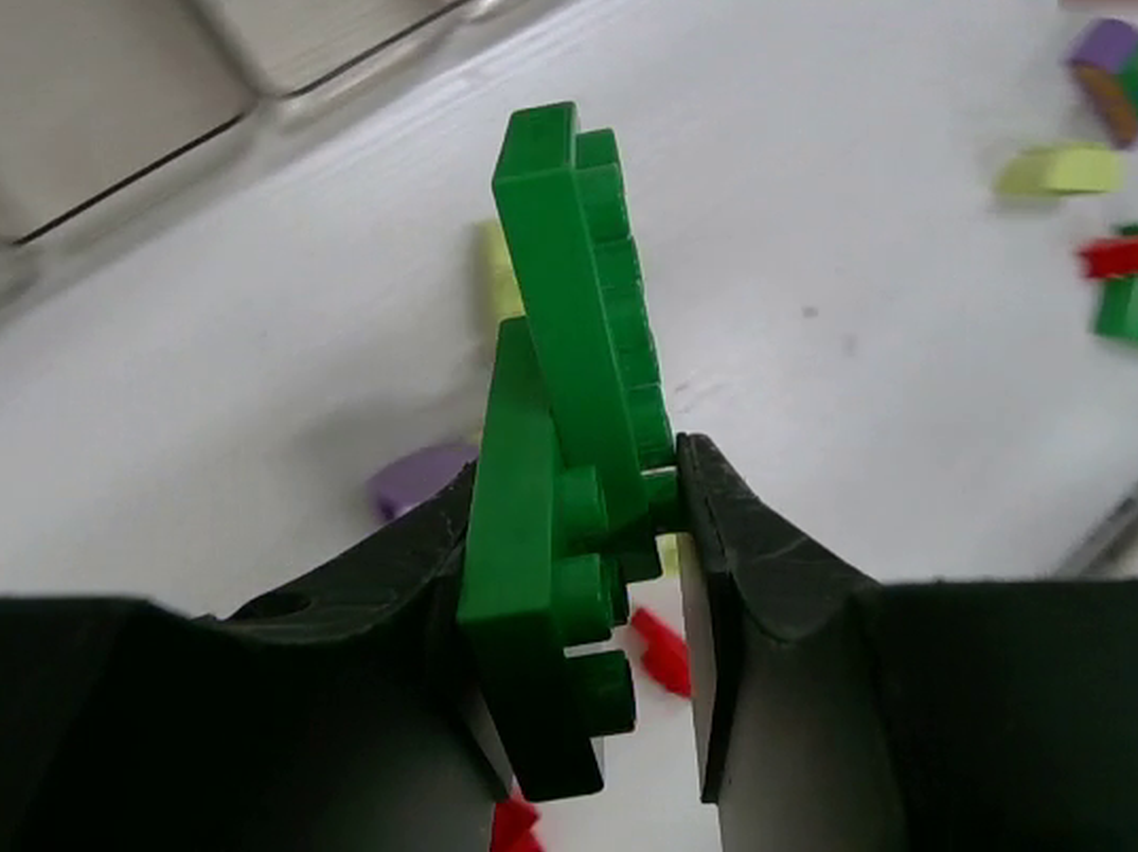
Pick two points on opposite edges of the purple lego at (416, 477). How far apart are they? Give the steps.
Physical size ≈ 3.8 cm
Opposite edges: (376, 501), (469, 446)
Size in the image = √((469 - 376)² + (501 - 446)²) = 108 px
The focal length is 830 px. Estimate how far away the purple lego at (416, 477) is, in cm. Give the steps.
Depth = focal length × physical size / size in the image = 830 × 3.8 / 108 = 29.2 cm
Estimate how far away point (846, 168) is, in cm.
37.3
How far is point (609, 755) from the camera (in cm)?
35.3
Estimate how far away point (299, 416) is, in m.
0.293
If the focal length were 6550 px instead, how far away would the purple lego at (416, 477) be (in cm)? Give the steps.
Depth = focal length × physical size / size in the image = 6550 × 3.8 / 108 = 230.5 cm
